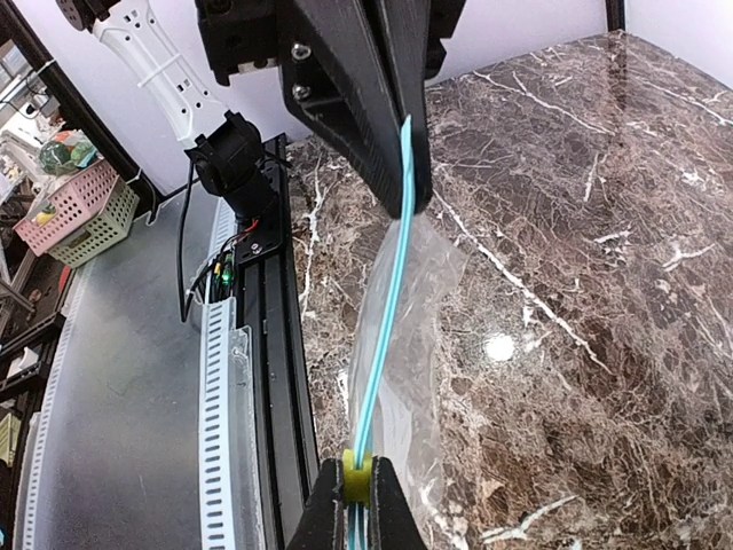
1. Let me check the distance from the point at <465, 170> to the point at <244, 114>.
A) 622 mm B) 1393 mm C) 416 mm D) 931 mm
C
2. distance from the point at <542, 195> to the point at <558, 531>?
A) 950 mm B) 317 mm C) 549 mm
B
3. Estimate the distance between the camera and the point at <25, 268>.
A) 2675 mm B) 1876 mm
A
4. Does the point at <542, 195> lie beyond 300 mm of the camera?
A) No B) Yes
B
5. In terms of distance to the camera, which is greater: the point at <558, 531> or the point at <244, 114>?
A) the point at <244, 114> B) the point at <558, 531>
A
